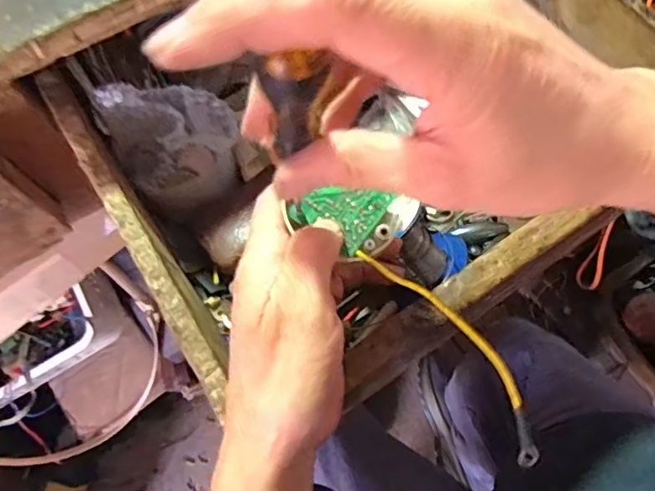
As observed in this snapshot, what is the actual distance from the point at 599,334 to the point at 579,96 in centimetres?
86.2

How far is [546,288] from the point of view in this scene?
3.212 ft

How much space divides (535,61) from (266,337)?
15.4cm

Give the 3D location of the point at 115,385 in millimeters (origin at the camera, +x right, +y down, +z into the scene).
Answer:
(-319, 211, 883)

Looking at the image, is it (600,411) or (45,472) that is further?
(45,472)

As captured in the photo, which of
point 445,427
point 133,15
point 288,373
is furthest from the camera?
point 445,427

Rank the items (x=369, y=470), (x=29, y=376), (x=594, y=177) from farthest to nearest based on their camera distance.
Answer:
(x=29, y=376), (x=369, y=470), (x=594, y=177)

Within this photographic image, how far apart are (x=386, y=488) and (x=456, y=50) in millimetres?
418

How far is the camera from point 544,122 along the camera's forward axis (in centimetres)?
17.2

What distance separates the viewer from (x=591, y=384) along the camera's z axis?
51.3cm

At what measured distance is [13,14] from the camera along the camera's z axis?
304mm

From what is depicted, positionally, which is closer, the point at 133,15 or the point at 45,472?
the point at 133,15

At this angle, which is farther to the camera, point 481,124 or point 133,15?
point 133,15

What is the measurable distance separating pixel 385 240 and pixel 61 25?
20.6 centimetres

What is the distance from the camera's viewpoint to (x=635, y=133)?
184 mm

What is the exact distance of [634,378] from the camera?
2.955ft

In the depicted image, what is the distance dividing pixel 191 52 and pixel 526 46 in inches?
3.77

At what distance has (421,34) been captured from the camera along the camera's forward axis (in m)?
0.146

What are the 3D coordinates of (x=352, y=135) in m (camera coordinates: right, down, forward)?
(0.009, -0.039, 0.196)

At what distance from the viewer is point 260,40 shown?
141mm

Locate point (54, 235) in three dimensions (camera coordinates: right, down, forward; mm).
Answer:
(-224, -9, 475)

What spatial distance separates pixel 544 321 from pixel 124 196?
0.820 meters

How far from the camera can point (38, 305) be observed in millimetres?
709
